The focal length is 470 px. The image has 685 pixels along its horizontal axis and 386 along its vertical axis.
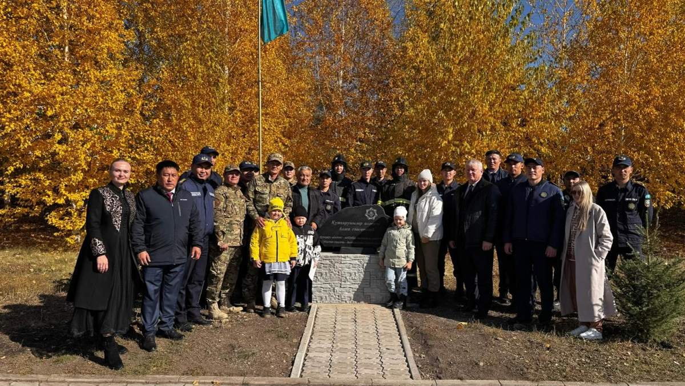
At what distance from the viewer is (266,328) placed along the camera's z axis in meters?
5.98

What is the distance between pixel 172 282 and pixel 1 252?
10624 millimetres

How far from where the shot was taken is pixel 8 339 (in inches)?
212

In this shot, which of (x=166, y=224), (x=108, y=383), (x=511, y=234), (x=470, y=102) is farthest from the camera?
(x=470, y=102)

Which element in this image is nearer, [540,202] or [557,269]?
[540,202]

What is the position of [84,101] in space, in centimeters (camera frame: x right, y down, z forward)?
(-641, -228, 1175)

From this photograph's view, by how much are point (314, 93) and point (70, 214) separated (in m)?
13.2

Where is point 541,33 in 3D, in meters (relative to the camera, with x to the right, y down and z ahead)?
(8.41, -6.72, 19.95)

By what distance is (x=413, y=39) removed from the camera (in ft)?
63.3

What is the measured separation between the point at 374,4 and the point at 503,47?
43.6 feet

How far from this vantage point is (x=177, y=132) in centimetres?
1449

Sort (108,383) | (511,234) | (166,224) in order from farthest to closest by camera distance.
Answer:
1. (511,234)
2. (166,224)
3. (108,383)

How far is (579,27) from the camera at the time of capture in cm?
1709

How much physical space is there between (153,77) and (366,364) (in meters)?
16.2

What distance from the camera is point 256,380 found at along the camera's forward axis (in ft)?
14.1

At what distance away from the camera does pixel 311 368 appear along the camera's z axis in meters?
4.61

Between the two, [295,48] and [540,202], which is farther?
[295,48]

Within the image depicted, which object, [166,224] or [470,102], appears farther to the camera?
[470,102]

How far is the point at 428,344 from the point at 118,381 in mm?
3236

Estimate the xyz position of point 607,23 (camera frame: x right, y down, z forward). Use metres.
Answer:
(7.92, -5.07, 14.11)

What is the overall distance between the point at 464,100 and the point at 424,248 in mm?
5994

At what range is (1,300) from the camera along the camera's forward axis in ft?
22.9

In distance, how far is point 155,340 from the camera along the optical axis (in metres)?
5.32
